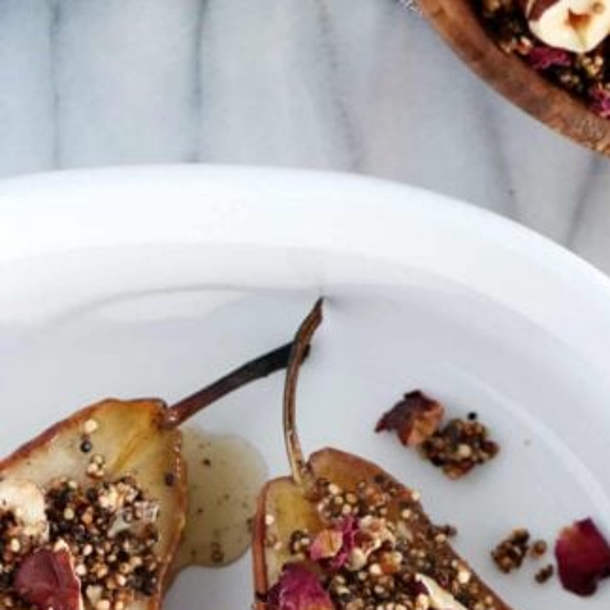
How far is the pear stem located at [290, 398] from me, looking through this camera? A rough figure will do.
~18 in

